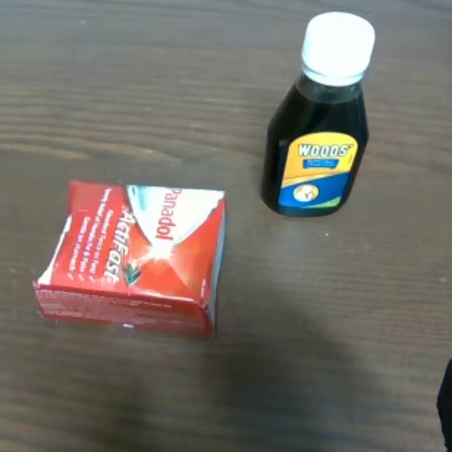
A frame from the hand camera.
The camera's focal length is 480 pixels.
Input: Test: the red carton at pixel [131, 273] width greater than 3.7 cm?
Output: Yes.
Input: 9 cm wide hole, the bottle at pixel [317, 134] pass or not
Output: Yes.
Input: Tell me the actual length of the bottle at pixel [317, 134]. Tell me briefly.
Output: The span of the bottle at pixel [317, 134] along its longest direction is 11.2 cm.
Input: Could you estimate how far the red carton at pixel [131, 273] is from the camera? Tell me briefly.
Output: The red carton at pixel [131, 273] has a depth from the camera of 21.9 cm.
